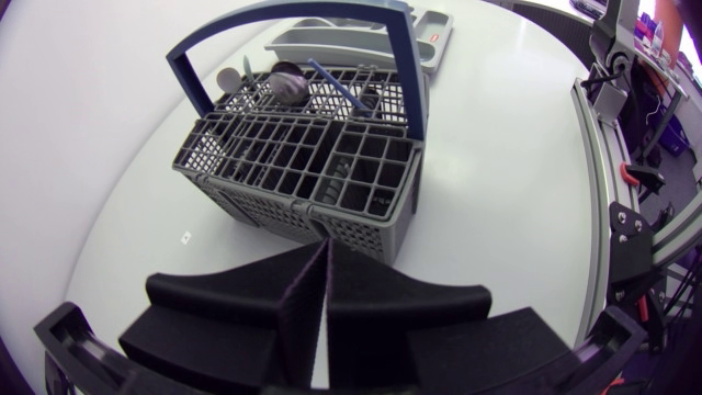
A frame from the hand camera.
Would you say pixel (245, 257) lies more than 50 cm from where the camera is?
no
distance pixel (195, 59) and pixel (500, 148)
roughly 74.8 cm
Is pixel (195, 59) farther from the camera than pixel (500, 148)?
yes
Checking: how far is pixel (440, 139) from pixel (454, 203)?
roughly 9.4 cm
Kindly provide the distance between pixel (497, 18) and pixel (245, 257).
roughly 83.6 cm
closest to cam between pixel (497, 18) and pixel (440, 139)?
pixel (440, 139)
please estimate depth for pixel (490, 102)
roughly 32.4 cm
